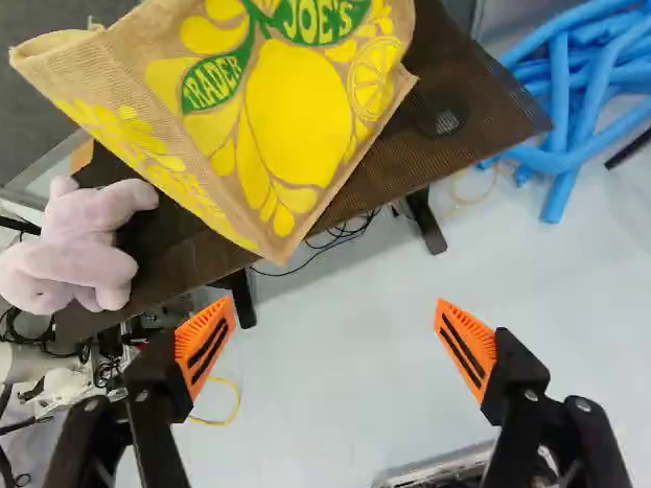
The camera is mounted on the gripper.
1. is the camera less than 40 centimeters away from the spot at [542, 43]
No.
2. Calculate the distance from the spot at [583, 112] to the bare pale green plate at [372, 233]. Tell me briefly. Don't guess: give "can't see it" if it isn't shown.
can't see it
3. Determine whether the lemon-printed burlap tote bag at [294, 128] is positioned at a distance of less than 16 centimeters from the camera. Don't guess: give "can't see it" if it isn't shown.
No.
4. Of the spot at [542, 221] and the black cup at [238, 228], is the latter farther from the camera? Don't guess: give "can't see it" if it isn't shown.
can't see it
